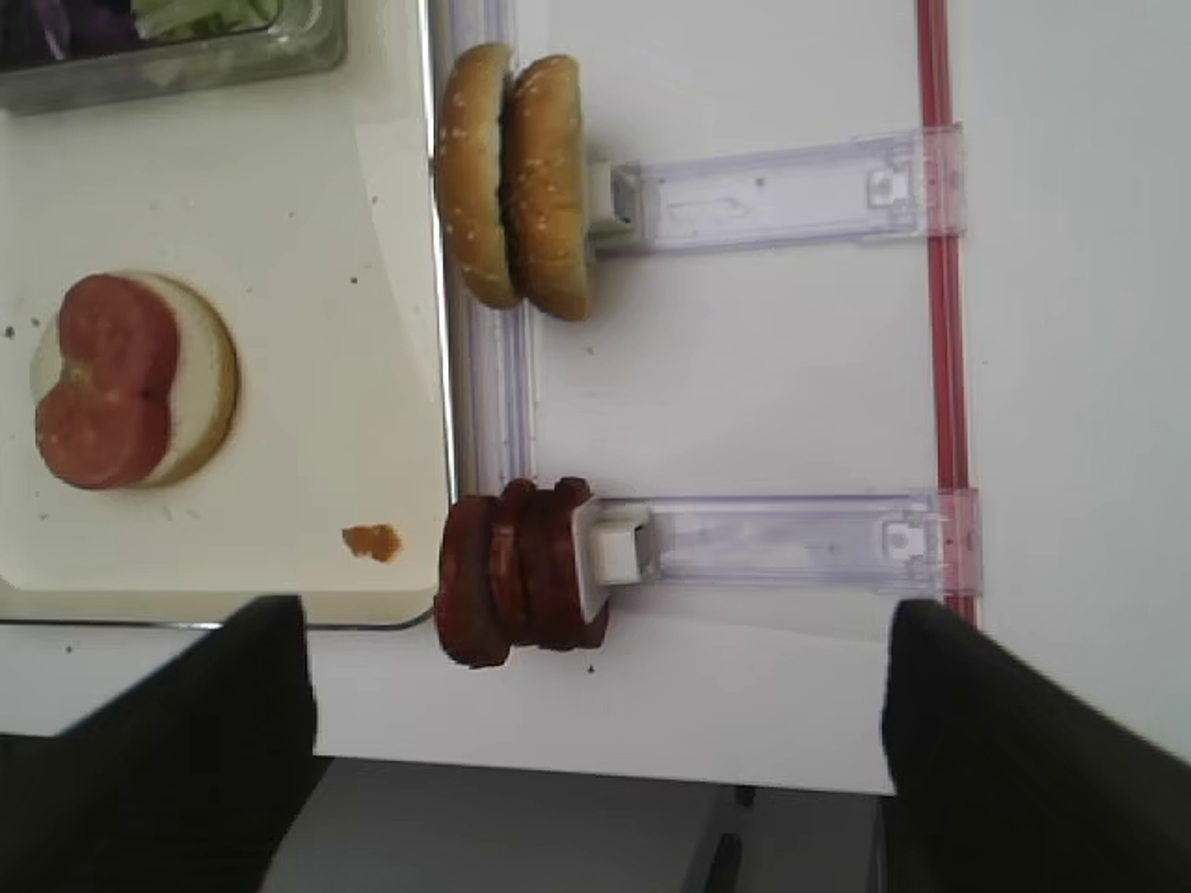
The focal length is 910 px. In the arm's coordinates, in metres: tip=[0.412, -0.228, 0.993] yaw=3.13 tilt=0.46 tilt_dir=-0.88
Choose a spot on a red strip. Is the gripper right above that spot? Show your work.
Red strip: pixel (944, 423)
Going straight down, the gripper lands at: (782, 488)
Error right in the picture ≈ 0.056 m
Error up in the picture ≈ 0.027 m
Picture right, in the arm's axes = (cos(yaw), sin(yaw)) = (cos(3.13), sin(3.13)) = (-1.000, 0.012)
Picture up, in the arm's axes = (-sin(yaw), cos(yaw)) = (-0.012, -1.000)
Move = error right × picture right + error up × picture up = 0.056 × (-1.000, 0.012) + 0.027 × (-0.012, -1.000) = (-0.056, -0.026) m
Goal = tip + move = (0.412, -0.228) + (-0.056, -0.026) = (0.356, -0.254) m
Length of the move = √((-0.056)² + (-0.026)²) = 0.062 m
Lined up (within 0.02 m)? 0.062 ≥ 0.02, so no
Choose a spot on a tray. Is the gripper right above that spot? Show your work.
Tray: pixel (280, 194)
Going straight down, the gripper lands at: (782, 488)
Error right in the picture ≈ -0.211 m
Error up in the picture ≈ 0.118 m
Picture right, in the arm's axes = (cos(yaw), sin(yaw)) = (cos(3.13), sin(3.13)) = (-1.000, 0.012)
Picture up, in the arm's axes = (-sin(yaw), cos(yaw)) = (-0.012, -1.000)
Move = error right × picture right + error up × picture up = -0.211 × (-1.000, 0.012) + 0.118 × (-0.012, -1.000) = (0.210, -0.121) m
Goal = tip + move = (0.412, -0.228) + (0.210, -0.121) = (0.622, -0.349) m
Length of the move = √(0.210² + (-0.121)²) = 0.242 m
Lined up (within 0.02 m)? 0.242 ≥ 0.02, so no
